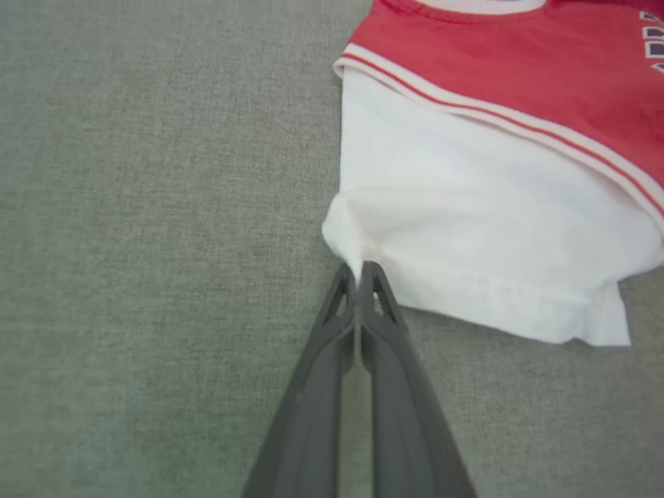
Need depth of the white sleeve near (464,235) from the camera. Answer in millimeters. Depth: 116mm.
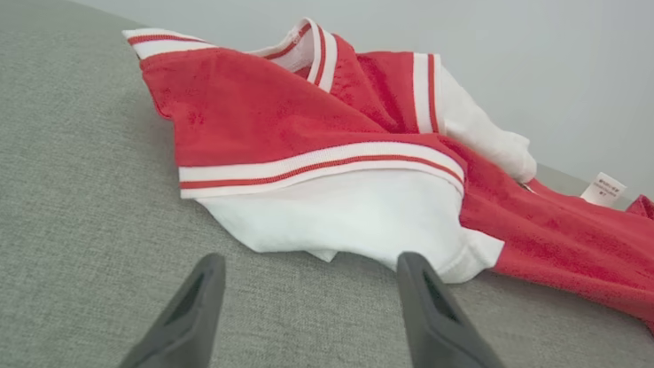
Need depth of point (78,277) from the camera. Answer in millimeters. Depth: 152mm.
